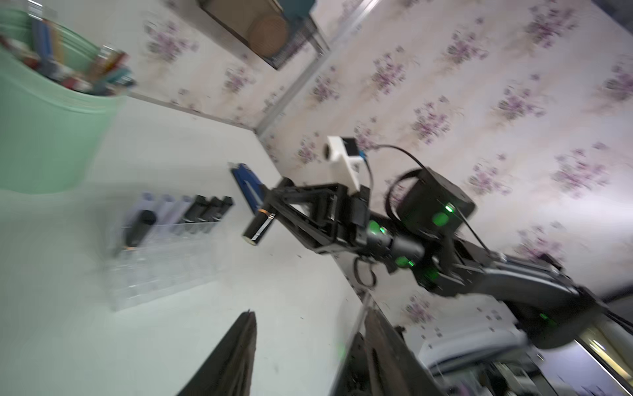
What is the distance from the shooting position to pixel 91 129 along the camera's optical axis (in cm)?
25.3

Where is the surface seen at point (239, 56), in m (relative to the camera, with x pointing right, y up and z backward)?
(-0.211, 0.374, -0.639)

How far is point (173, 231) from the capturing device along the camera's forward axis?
33.4 cm

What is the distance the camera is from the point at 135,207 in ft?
0.86

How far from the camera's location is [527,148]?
628 mm

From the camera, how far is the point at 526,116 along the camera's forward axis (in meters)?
0.62

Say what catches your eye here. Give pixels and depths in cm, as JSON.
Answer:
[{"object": "tilted lipstick", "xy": [258, 226], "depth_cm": 24.0}]

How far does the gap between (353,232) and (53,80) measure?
12.27 inches

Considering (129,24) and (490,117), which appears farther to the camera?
(490,117)

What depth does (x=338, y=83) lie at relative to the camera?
0.81m

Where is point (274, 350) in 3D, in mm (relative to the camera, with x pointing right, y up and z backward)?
(-68, -259, -395)

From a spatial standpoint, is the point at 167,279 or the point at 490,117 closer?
the point at 167,279

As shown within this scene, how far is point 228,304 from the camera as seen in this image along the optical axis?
0.38 meters

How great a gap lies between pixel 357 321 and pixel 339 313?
0.09 m

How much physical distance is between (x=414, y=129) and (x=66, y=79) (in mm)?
781

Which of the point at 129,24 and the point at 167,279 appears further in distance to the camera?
the point at 129,24

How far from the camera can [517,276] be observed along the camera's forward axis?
0.30 m

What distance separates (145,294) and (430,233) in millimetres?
372
